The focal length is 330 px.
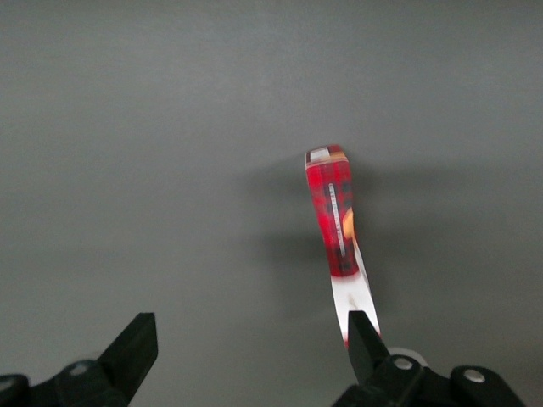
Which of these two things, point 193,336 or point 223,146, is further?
point 193,336

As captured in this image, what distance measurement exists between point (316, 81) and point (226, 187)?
6.53 inches

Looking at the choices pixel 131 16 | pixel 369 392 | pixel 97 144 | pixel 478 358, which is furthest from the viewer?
pixel 478 358

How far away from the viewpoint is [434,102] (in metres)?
0.37

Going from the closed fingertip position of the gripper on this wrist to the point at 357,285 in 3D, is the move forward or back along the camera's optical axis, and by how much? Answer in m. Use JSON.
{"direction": "forward", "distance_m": 0.170}

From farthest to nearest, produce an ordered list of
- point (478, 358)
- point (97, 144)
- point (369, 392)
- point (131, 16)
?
point (478, 358), point (97, 144), point (131, 16), point (369, 392)

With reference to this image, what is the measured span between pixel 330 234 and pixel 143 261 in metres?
0.28

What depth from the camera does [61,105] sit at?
15.65 inches

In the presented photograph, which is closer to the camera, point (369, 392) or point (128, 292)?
point (369, 392)

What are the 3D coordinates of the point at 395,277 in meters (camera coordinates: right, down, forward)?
(0.163, 0.093, 0.438)

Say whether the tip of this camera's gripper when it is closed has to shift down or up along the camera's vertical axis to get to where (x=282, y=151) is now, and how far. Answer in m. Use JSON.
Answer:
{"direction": "up", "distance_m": 0.121}

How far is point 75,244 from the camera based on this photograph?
451 millimetres

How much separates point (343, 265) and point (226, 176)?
0.594 feet

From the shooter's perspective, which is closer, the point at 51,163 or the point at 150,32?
the point at 150,32

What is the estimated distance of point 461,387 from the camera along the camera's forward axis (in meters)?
0.09

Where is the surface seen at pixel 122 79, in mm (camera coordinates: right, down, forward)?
(-178, -151, 385)

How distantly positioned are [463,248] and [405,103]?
0.20 meters

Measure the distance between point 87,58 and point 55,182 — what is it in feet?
0.54

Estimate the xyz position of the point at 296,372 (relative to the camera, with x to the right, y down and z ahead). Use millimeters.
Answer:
(34, 248, 492)

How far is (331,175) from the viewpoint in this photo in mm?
304

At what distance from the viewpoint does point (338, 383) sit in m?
0.49

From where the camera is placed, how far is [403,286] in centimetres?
44.1

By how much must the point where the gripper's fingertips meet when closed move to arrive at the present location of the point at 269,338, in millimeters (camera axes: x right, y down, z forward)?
(6, 138, 314)

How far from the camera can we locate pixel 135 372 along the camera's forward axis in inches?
4.96

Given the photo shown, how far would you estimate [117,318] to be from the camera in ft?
1.59

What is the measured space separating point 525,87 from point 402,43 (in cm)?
14.6

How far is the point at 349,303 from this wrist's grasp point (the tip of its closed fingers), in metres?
0.20
